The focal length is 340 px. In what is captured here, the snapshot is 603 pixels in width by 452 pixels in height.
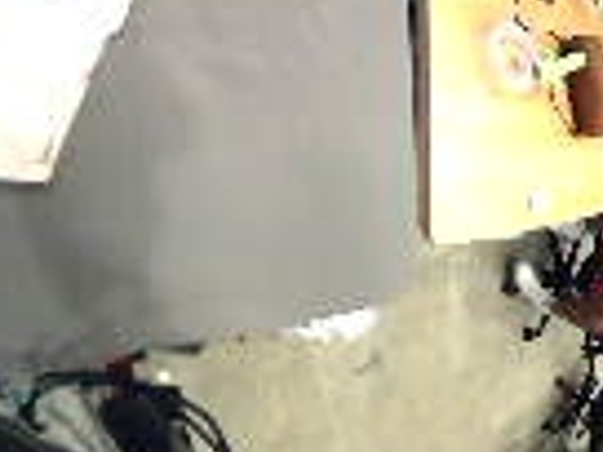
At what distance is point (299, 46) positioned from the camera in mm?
304

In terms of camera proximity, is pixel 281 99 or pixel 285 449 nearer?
pixel 281 99

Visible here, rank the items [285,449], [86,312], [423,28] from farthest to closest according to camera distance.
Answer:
[285,449], [423,28], [86,312]

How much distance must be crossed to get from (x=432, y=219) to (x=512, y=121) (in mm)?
245

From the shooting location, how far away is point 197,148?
0.948 ft

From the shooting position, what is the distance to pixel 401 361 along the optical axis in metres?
1.458

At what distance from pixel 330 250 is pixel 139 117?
21.1 cm

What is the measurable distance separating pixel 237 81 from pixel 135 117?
9.3cm

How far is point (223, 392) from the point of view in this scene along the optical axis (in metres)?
1.240

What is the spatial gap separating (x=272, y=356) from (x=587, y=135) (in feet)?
4.026

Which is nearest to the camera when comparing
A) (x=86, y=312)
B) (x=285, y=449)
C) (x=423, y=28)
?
(x=86, y=312)

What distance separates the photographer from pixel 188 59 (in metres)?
0.276

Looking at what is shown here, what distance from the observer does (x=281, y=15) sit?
0.295 m

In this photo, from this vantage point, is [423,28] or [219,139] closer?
[219,139]

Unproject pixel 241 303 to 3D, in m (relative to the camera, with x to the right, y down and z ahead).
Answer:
(-0.055, 0.071, 0.315)

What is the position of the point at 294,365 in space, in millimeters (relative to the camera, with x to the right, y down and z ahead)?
(-38, 543, 1311)

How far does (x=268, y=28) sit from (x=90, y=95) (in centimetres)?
16.9

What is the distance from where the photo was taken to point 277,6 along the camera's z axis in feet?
0.958

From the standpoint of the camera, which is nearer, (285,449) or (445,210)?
(445,210)

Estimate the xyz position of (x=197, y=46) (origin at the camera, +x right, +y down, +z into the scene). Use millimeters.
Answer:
(-98, -154, 276)

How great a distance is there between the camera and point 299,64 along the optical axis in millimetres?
307

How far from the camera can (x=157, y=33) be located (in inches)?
10.36

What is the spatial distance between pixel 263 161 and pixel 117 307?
18.0 cm
